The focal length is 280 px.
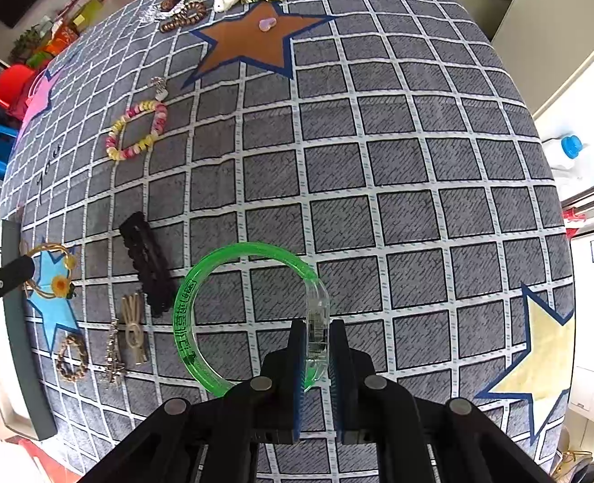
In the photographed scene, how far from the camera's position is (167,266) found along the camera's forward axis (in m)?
0.186

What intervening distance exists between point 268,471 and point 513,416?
18.6 cm

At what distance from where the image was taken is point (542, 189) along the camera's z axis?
0.149m

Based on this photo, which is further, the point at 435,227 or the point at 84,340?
the point at 84,340

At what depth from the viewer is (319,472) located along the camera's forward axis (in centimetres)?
14.4

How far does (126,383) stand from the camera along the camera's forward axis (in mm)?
179

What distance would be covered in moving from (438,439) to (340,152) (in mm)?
169

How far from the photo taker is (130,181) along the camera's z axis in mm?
204

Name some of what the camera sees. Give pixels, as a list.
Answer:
- blue cap [569,151]

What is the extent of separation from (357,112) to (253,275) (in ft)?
0.438

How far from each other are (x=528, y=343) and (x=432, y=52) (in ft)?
0.811

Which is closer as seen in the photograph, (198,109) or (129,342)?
(129,342)

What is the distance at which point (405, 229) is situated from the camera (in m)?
0.164

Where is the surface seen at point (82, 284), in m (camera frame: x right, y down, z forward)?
(-0.202, 0.036, 0.201)

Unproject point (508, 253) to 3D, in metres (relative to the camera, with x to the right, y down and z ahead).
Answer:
(0.142, 0.006, 0.148)

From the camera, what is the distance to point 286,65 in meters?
0.199

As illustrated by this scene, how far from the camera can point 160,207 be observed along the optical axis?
0.642ft

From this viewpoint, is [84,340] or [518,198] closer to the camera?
[518,198]
